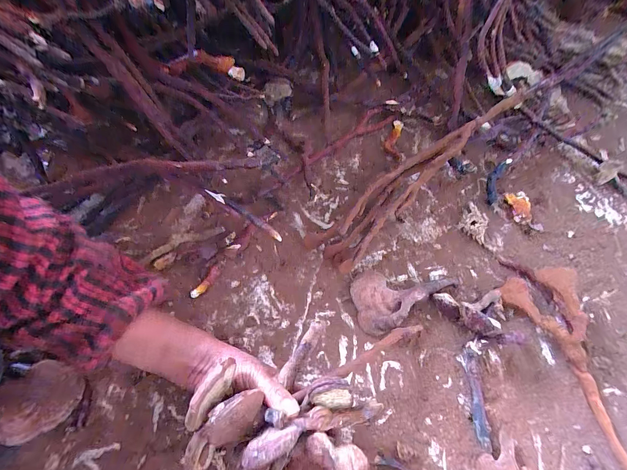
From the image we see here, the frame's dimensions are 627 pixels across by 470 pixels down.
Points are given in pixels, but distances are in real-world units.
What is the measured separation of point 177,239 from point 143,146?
0.530 feet

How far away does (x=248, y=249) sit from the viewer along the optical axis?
426 mm

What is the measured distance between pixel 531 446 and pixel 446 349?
129mm

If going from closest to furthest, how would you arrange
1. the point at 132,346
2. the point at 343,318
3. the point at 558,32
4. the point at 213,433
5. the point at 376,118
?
the point at 213,433
the point at 132,346
the point at 343,318
the point at 376,118
the point at 558,32

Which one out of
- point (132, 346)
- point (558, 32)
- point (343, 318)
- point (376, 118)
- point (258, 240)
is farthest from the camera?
point (558, 32)

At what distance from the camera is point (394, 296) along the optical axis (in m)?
0.386

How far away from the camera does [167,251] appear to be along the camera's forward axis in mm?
418

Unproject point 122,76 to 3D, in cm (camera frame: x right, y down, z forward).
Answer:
(-25.1, -20.8, 38.4)

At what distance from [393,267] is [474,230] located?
0.142m

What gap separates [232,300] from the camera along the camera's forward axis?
40.2 centimetres

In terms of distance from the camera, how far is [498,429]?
341 mm

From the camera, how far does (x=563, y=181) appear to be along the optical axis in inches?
19.82

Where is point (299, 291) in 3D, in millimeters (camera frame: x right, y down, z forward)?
(-20, 79, 412)

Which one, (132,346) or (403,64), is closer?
(132,346)

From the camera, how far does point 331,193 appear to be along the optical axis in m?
0.476

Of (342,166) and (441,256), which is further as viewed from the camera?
(342,166)

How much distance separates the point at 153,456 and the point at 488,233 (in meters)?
0.528

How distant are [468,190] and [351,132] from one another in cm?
22.4

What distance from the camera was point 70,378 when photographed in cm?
33.4

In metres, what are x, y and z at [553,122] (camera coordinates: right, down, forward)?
(0.448, -0.211, 0.546)

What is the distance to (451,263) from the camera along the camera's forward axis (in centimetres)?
43.2

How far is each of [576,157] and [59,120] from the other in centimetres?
86.4

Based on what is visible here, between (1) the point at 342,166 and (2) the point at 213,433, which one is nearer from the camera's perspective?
(2) the point at 213,433
